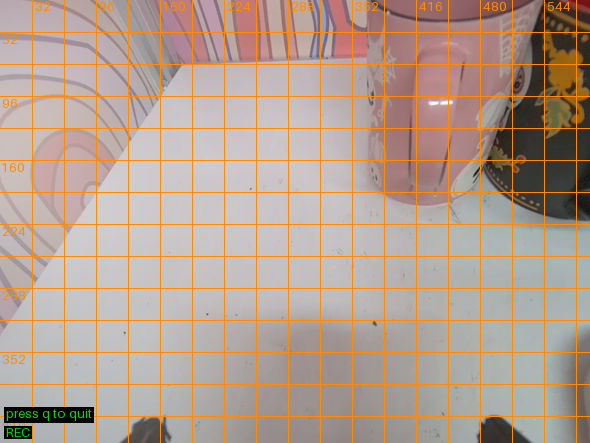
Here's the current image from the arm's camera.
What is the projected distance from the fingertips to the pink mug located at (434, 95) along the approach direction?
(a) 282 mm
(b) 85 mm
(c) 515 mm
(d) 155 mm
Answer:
b
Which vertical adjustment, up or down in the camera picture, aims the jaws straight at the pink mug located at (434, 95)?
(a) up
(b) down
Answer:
a
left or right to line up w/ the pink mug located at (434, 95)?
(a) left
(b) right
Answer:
b
